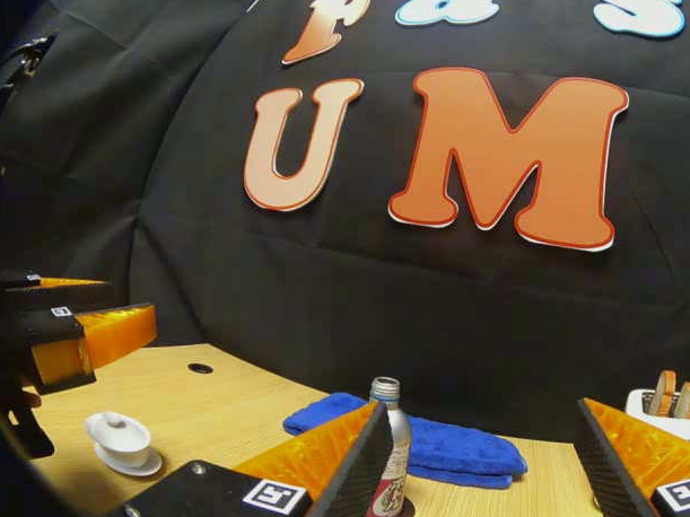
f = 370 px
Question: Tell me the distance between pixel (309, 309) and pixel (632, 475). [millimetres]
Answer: Straight line: 635 millimetres.

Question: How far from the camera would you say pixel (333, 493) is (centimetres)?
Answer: The camera is 8.0 centimetres from pixel (333, 493).

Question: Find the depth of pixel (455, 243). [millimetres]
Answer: About 536 millimetres.

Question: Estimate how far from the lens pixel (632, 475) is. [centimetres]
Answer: About 6.1 centimetres.

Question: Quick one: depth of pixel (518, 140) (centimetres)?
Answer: It's 48.3 centimetres away.

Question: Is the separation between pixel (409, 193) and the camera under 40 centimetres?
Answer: no

